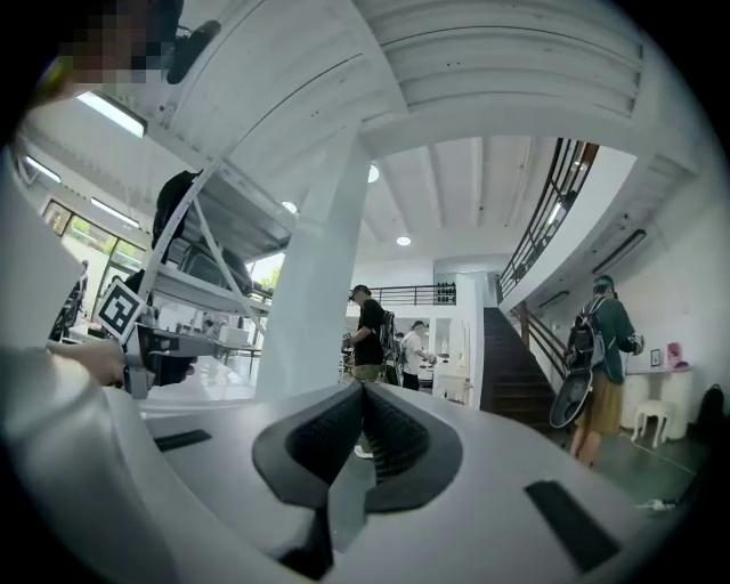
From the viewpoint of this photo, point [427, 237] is 22 ft away.
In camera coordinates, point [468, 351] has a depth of 8 ft.
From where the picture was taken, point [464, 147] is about 11 ft away.
